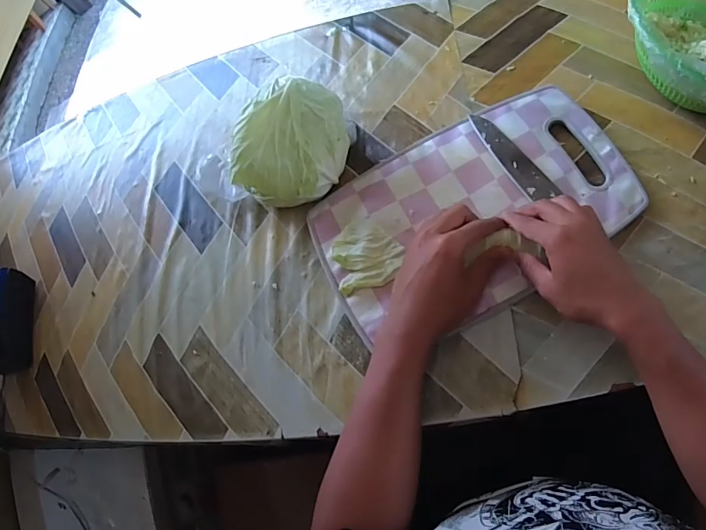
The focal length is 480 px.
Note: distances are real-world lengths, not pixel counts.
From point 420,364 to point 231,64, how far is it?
578mm

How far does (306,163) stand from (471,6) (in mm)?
364

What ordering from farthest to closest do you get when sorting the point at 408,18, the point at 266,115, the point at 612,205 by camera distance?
1. the point at 408,18
2. the point at 266,115
3. the point at 612,205

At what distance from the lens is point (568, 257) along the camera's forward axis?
0.38 meters

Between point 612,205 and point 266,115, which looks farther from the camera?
point 266,115

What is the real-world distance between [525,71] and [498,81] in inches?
1.68

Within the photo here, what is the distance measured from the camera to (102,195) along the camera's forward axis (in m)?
0.72

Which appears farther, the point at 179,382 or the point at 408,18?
the point at 408,18

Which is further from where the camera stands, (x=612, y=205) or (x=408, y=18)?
(x=408, y=18)

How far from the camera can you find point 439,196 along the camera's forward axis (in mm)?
534

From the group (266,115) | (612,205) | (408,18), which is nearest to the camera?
(612,205)

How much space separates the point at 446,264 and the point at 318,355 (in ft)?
0.61

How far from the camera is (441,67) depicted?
0.60m

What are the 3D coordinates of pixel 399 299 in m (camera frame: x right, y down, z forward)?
(0.045, 0.033, 0.454)

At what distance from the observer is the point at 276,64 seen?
69.2cm

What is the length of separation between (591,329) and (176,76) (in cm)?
76.5

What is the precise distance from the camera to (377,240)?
20.60 inches

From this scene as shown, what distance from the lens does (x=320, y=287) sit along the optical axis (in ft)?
1.80

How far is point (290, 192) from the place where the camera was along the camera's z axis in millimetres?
536

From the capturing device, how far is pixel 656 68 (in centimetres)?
42.7

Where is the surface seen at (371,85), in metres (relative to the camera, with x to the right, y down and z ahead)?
(0.017, -0.246, 0.626)

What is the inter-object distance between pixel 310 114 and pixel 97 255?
42.5 centimetres

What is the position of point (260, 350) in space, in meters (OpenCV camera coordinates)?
(-0.112, 0.098, 0.546)
